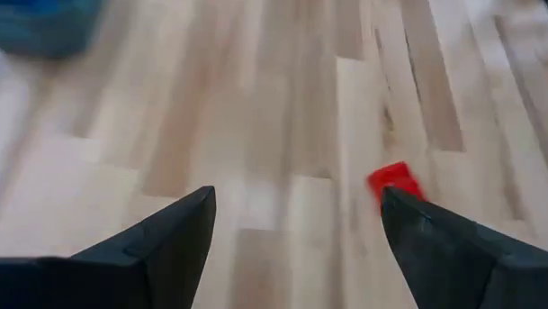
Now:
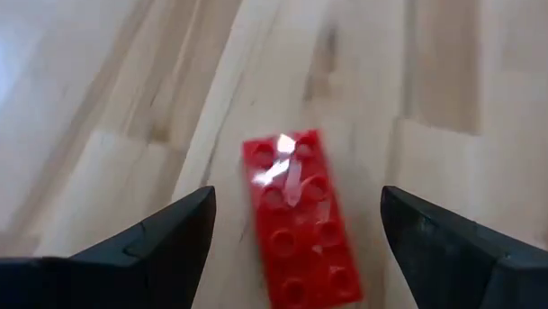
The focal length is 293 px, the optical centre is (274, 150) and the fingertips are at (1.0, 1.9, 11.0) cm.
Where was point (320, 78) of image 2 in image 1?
[388, 135]
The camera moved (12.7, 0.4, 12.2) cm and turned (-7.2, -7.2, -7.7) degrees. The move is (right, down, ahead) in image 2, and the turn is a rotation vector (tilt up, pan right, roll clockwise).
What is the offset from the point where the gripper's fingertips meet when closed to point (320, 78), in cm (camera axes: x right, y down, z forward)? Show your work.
Match in image 1: (388, 135)
Lens distortion: small
Without the rotation = (388, 135) rotated by (7.2, 7.2, 7.7) degrees = (438, 115)
Disparity in x = 438 − 320 = 118 px
Pixels from centre = 438 − 274 = 164 px
Depth = (focal length × move right − pixels from centre × move ahead) ÷ disparity = (293 × 12.7 − 164 × 12.2) ÷ 118 = (3721.1 − 2000.8) ÷ 118 = 1720.3 ÷ 118 = 14.6 cm
Right of the camera = (x − centre x) × depth ÷ focal length = (320 − 274) × 14.6 ÷ 293 = 2.3 cm
Down from the camera = (y − centre y) × depth ÷ focal length = (78 − 150) × 14.6 ÷ 293 = -3.6 cm
From the fingertips = (right, down, depth) − fingertips = (2.3, -3.6, 14.6) − (1.0, 1.9, 11.0) = (1.3, -5.5, 3.6) cm
Would the fingertips close on that exact spot? no
